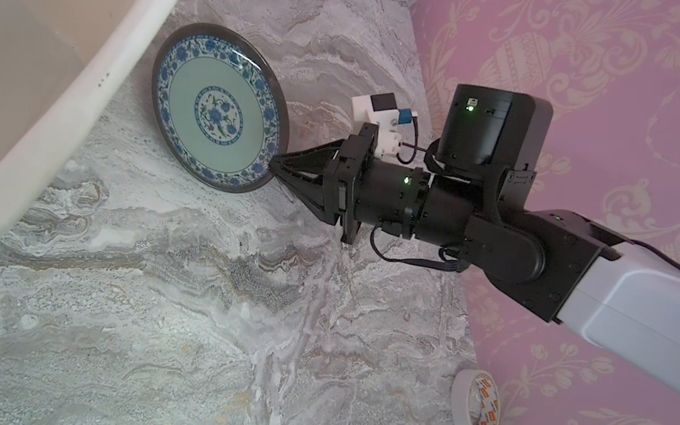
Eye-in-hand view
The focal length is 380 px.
| front-most of the surface at (x=78, y=262), the surface at (x=208, y=74) | The surface at (x=78, y=262) |
| camera-to-surface at (x=672, y=232) distance | 532 mm |
| the surface at (x=663, y=93) compared to the blue plate at (x=218, y=108), nearer | The blue plate at (x=218, y=108) |
| depth separation the surface at (x=24, y=25) to the surface at (x=443, y=415) | 271 mm |
| camera range to the surface at (x=634, y=22) | 552 mm |
